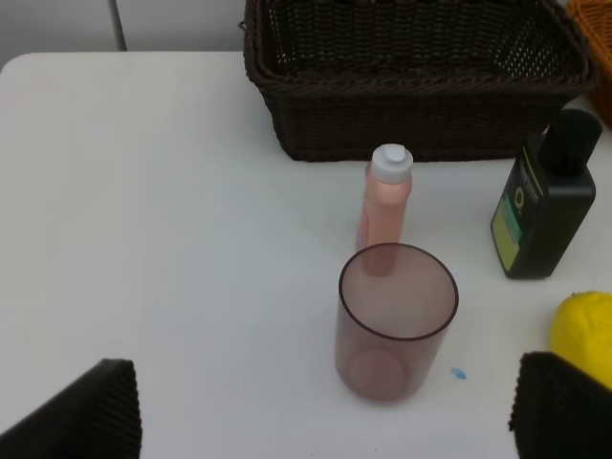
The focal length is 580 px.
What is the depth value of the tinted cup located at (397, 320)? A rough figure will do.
37cm or so.
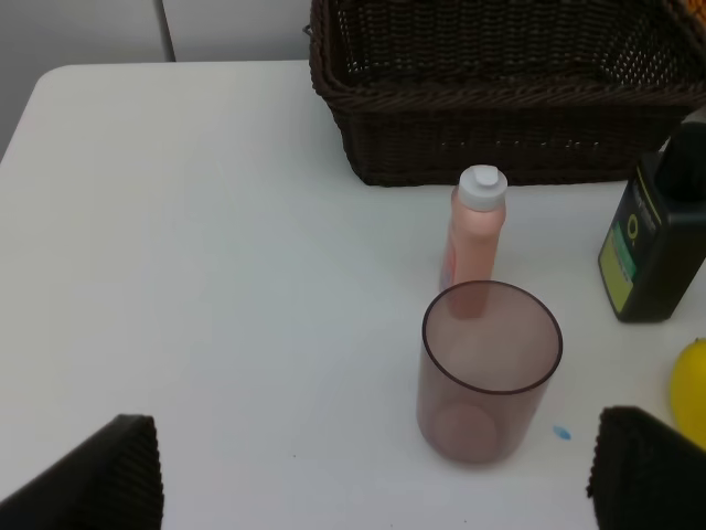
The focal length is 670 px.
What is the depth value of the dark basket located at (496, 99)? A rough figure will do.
47cm or so.
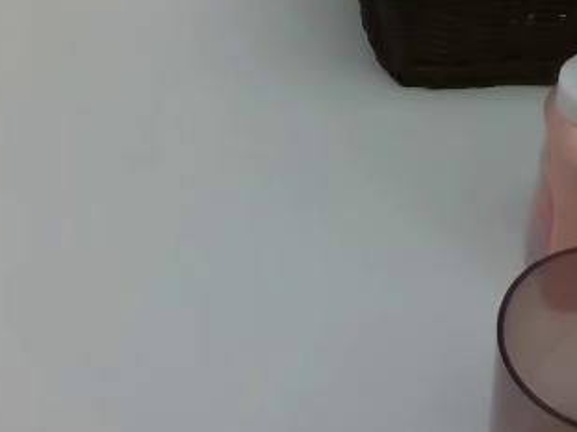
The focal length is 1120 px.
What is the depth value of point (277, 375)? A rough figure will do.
45cm or so.
